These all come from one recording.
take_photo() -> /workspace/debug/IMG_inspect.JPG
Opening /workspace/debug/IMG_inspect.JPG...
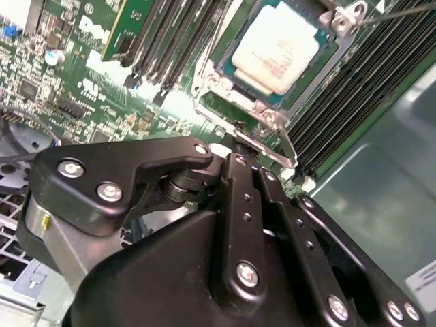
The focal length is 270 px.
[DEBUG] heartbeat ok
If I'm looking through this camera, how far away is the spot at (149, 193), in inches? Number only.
4.0

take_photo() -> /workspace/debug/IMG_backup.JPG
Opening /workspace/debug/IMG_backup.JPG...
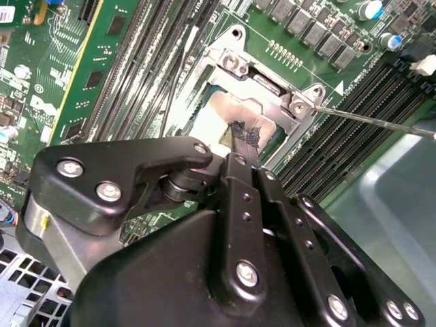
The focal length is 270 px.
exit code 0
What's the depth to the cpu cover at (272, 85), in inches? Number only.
5.9

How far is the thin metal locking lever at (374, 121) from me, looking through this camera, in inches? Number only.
4.4

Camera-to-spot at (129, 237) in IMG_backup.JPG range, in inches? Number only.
8.3

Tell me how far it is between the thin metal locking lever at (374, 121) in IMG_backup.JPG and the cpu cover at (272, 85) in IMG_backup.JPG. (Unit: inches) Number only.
2.3

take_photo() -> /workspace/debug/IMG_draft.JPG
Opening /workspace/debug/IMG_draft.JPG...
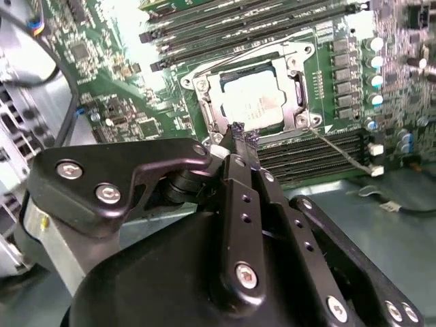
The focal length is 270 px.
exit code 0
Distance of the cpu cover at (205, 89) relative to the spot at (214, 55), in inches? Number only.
1.0

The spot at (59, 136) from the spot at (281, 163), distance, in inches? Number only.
7.0

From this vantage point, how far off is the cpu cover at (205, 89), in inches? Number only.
8.3

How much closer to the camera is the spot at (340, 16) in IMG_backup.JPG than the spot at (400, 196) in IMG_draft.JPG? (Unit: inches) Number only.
3.0

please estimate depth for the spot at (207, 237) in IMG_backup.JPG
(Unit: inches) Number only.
3.0

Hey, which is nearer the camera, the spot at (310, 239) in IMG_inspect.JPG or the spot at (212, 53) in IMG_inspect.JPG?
spot at (310, 239) in IMG_inspect.JPG

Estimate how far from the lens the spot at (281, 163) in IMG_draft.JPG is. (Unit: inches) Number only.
9.5

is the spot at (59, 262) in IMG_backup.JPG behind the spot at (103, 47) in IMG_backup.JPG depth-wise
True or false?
false

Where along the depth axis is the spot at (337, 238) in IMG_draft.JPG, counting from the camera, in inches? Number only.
4.0

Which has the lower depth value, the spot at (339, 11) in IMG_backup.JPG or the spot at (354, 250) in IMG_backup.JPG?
spot at (354, 250) in IMG_backup.JPG

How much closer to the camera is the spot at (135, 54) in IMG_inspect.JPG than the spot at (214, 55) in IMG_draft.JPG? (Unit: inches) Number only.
1.2

